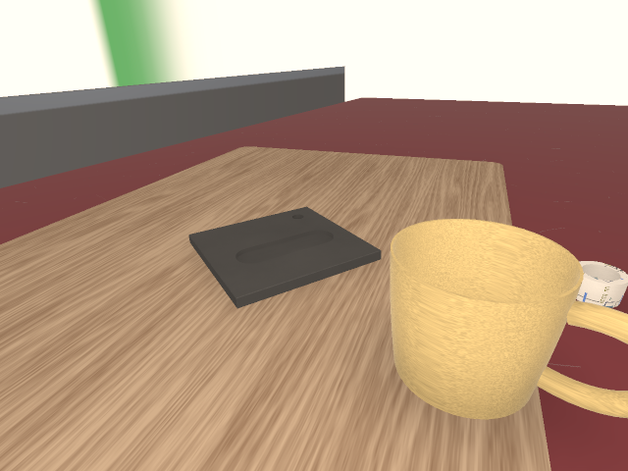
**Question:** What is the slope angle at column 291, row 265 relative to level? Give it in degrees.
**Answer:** around 0 deg

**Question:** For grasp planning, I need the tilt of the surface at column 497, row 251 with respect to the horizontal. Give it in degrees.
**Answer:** around 87 deg

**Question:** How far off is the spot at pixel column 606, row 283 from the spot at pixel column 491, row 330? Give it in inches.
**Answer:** around 5.8 inches

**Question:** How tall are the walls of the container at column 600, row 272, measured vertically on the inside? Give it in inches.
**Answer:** around 0.5 inches

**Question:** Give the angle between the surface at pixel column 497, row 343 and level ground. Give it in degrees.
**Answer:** around 86 deg

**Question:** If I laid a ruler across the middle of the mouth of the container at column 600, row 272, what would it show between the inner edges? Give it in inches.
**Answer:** around 0.8 inches

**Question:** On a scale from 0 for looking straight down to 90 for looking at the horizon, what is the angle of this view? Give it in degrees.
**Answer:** around 65 deg

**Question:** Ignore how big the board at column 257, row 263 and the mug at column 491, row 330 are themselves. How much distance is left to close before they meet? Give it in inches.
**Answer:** around 3.0 inches

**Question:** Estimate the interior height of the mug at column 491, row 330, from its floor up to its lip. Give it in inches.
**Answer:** around 2.5 inches

